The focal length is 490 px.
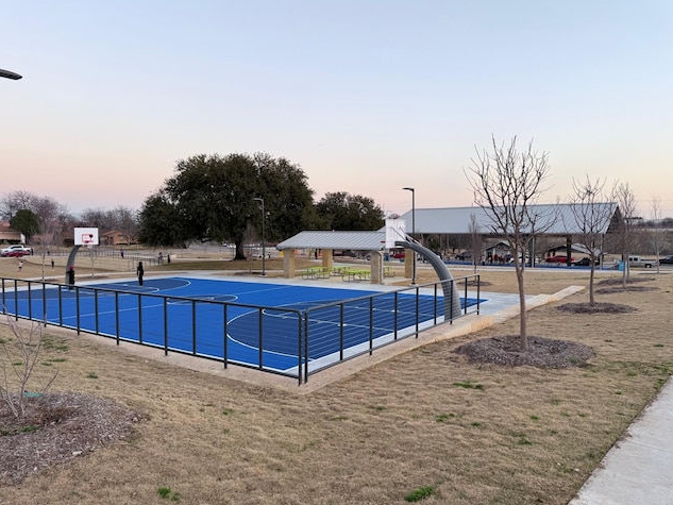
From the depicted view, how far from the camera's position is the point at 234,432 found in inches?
212

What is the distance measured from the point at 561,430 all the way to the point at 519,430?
470mm

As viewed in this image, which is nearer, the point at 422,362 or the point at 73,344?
the point at 422,362

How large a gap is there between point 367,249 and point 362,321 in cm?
1421

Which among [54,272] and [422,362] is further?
[54,272]

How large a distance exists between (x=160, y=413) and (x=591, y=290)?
573 inches

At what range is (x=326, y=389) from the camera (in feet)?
24.8

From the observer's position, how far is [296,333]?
1392 centimetres

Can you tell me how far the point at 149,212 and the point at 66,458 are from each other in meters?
44.3

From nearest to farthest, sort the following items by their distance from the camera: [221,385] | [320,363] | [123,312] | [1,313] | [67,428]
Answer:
[67,428]
[221,385]
[320,363]
[1,313]
[123,312]

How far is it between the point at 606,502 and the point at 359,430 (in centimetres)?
253

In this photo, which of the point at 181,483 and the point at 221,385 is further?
the point at 221,385

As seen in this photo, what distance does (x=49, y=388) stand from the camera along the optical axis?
6.58 metres

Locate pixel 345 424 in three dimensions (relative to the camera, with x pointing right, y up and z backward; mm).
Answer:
(100, -2030, -5819)

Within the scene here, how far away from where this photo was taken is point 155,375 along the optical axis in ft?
27.4

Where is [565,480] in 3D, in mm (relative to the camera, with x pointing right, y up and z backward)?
(1964, -1955, -4246)

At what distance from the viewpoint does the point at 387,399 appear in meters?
6.85

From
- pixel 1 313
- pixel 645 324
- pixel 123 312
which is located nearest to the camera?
pixel 645 324

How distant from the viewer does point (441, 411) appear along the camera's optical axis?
20.2 ft

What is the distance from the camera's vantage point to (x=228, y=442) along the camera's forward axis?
5.04 metres

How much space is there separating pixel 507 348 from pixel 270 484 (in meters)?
6.82

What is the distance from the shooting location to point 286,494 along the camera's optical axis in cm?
395

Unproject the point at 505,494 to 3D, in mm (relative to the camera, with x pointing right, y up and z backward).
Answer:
(1358, -1948, -3970)
